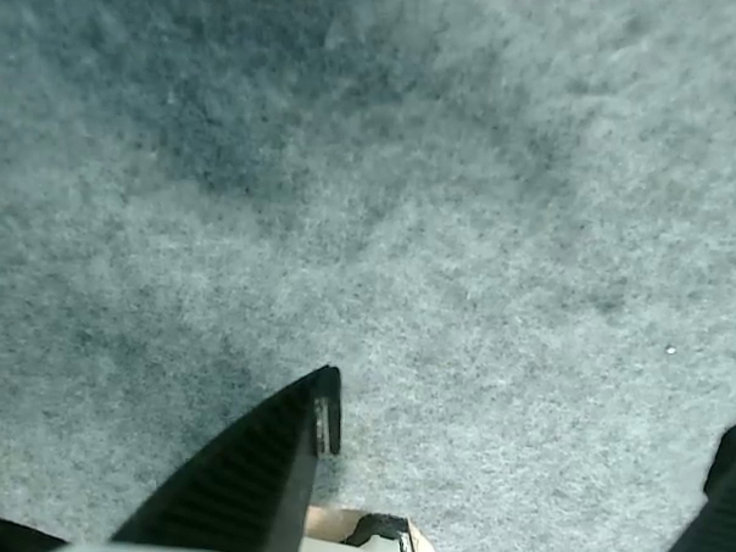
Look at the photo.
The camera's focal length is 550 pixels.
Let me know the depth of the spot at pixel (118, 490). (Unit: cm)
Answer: It's roughly 18.9 centimetres from the lens.
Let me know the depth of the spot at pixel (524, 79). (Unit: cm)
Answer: It's roughly 13.4 centimetres from the lens.
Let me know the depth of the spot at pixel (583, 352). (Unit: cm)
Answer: It's roughly 16.6 centimetres from the lens.
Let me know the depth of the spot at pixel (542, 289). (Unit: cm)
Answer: It's roughly 15.8 centimetres from the lens.
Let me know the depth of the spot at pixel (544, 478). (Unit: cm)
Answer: It's roughly 18.5 centimetres from the lens.
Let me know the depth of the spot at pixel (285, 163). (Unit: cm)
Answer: It's roughly 14.6 centimetres from the lens.
